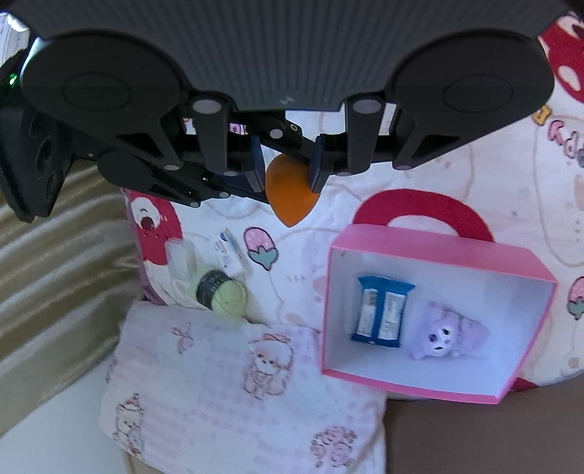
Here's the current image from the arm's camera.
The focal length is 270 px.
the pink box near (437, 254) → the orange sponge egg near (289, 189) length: 8 inches.
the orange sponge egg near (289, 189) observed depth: 6 inches.
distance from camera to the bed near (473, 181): 11 inches.
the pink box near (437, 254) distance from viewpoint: 11 inches.
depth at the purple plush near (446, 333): 14 inches.
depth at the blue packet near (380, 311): 15 inches.
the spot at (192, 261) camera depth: 22 inches.
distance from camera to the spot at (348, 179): 14 inches.
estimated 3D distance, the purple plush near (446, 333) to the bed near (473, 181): 9 inches.
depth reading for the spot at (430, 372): 14 inches.
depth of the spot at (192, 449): 15 inches.
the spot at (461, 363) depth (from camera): 14 inches.
